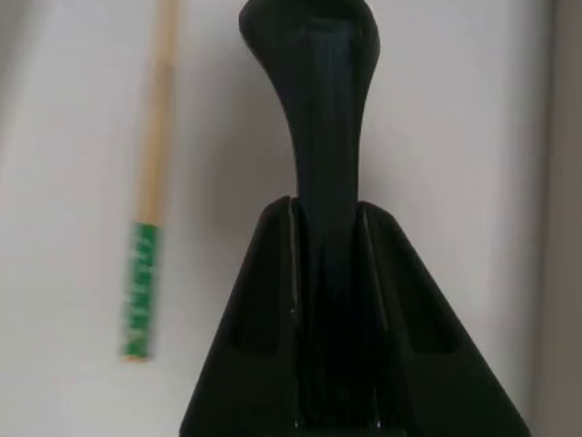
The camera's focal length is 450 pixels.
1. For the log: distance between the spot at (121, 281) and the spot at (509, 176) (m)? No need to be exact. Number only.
0.23
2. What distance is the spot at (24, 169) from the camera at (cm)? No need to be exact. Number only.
26
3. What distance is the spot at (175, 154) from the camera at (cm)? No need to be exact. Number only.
26
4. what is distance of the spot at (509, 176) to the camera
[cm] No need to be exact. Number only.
26
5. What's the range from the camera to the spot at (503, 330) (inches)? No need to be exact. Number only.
10
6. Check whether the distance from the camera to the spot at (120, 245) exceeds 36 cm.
no
